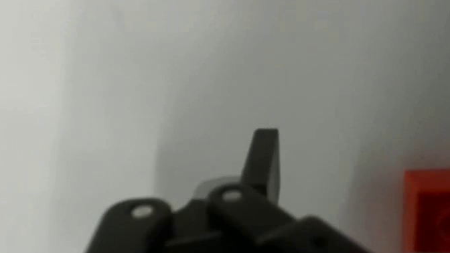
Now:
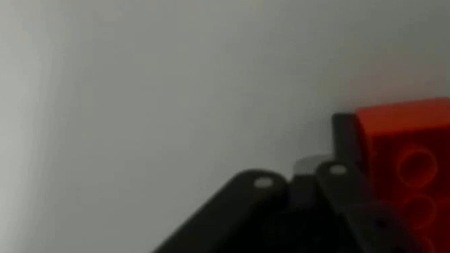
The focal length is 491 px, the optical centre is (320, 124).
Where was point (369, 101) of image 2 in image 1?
[394, 171]
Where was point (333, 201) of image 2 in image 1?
on the gripper
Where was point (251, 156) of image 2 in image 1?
hidden
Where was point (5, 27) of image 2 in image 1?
[109, 145]
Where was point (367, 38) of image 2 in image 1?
[385, 120]
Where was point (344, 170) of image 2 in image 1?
on the gripper
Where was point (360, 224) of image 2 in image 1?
on the gripper
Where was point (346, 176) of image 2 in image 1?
on the gripper
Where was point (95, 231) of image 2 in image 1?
out of view
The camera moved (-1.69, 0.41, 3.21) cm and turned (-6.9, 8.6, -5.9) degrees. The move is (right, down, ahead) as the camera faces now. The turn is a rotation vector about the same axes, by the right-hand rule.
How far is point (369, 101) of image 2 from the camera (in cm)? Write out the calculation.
Match in image 1: (394, 171)
Lens distortion: small
Without the rotation = (394, 171) rotated by (6.9, -8.6, 5.9) degrees = (318, 115)
Disparity in x = 318 - 369 = -51 px
Pixels from centre = 318 - 320 = -2 px
Depth = (focal length * move right - pixels from centre * move ahead) / disparity = (491 * (-1.69) - (-2) * 3.21) / (-51) = (-829.79 - (-6.42)) / (-51) = -823.37 / (-51) = 16.1 cm
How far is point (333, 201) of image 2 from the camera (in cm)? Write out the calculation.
Match in image 1: it moves with the camera, so can't triangulate
Depth by eye: about 11.2 cm
